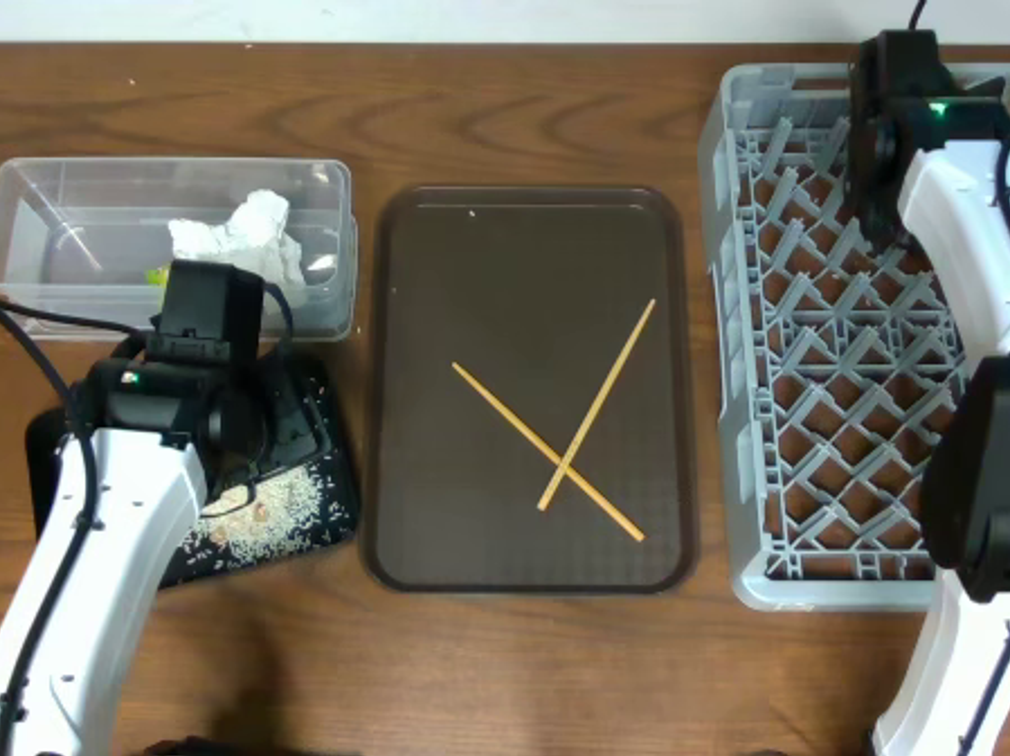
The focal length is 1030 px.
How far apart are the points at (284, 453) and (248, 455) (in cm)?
5.5
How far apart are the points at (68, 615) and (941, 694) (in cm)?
48.9
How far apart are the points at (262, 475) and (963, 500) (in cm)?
44.6
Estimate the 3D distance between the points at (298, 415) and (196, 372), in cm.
17.0
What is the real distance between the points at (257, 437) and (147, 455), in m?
0.158
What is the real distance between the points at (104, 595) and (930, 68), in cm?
62.1
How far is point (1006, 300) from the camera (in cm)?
53.9
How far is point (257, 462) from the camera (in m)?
0.697
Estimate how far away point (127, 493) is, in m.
0.501
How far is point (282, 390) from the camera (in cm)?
72.7
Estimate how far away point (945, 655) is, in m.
0.600
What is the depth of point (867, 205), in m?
0.729
